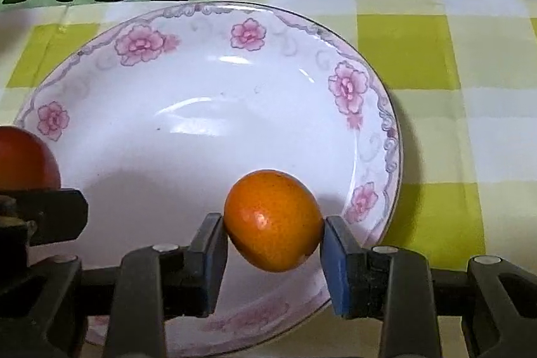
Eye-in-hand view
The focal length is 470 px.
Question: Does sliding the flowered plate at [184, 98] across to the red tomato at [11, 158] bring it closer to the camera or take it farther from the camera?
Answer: closer

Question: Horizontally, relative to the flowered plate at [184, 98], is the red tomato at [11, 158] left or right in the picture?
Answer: left

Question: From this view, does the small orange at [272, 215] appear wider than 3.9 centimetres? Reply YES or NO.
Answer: NO

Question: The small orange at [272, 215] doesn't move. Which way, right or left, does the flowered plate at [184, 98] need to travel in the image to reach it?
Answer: right

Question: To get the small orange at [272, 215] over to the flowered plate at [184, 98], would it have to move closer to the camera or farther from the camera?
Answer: farther

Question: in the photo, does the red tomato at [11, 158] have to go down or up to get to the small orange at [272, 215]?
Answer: down

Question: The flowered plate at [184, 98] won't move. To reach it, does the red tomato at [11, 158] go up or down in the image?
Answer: up

